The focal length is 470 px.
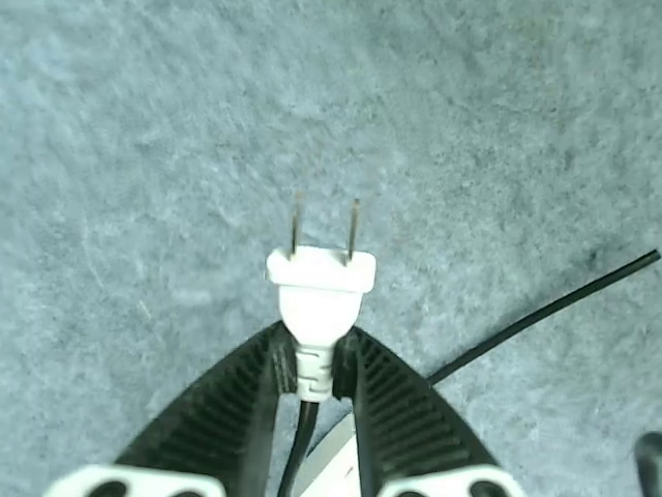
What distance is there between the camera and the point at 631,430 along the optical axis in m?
0.218

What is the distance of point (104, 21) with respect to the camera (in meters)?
0.162

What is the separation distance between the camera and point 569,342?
0.204 metres

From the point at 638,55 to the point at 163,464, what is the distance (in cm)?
20.1

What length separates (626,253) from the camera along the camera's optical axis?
7.65 inches

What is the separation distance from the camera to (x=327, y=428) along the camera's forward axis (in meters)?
0.211

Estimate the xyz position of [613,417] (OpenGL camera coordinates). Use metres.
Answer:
(0.124, -0.077, -0.215)

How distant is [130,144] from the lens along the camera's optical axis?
0.173 m

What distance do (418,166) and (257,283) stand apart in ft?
0.260

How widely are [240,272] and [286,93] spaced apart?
2.82 inches

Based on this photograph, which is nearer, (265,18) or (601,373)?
(265,18)

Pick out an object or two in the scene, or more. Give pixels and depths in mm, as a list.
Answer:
- white two-prong plug [321,276]: 101 mm

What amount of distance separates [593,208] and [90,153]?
0.641 ft

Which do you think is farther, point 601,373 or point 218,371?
point 601,373

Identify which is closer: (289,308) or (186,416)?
(186,416)

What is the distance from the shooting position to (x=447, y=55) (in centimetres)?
17.0

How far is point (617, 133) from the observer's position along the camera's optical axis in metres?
0.181

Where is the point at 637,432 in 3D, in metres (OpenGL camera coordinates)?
(0.138, -0.086, -0.218)
